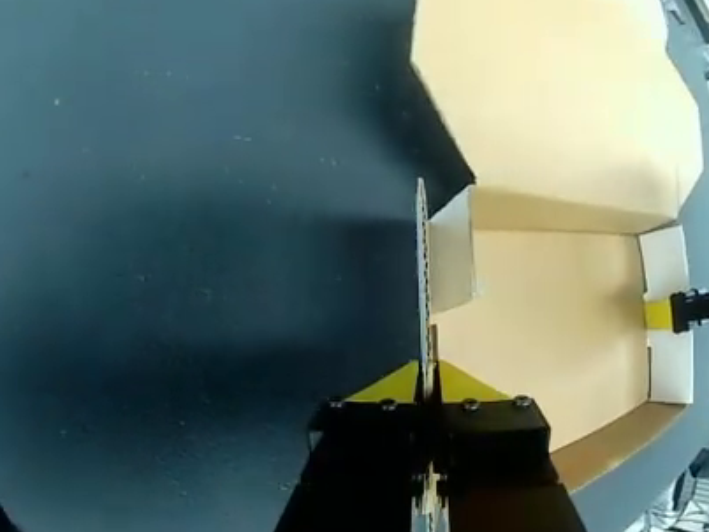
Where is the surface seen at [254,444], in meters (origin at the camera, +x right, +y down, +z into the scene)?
(-0.045, 0.074, 0.138)

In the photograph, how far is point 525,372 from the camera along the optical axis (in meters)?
0.179

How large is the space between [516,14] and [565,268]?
0.146m

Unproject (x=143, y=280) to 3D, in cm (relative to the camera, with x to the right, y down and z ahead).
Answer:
(-8.6, 0.8, 13.2)

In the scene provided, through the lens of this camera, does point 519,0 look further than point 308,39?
No

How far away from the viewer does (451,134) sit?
12.7 cm

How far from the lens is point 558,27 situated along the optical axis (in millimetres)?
131

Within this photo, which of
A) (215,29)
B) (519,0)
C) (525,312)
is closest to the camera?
(519,0)

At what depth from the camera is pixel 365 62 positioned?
0.167 meters

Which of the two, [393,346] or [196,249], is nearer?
[196,249]

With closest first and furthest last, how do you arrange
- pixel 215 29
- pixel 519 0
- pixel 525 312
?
pixel 519 0
pixel 215 29
pixel 525 312

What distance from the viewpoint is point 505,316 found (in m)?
0.178

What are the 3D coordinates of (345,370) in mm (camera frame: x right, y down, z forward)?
(-5, 44, 153)

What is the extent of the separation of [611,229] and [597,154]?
7.7 centimetres

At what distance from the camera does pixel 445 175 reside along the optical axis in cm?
17.5

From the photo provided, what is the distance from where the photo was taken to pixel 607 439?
0.579 feet

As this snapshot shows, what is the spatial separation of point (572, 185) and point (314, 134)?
0.123 meters

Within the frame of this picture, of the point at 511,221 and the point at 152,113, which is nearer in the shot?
the point at 152,113

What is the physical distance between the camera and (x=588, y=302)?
19.8 centimetres

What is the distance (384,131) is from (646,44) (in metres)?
0.192

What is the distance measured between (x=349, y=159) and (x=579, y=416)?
20.5 cm

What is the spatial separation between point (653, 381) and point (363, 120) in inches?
11.18

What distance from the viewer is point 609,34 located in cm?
14.2
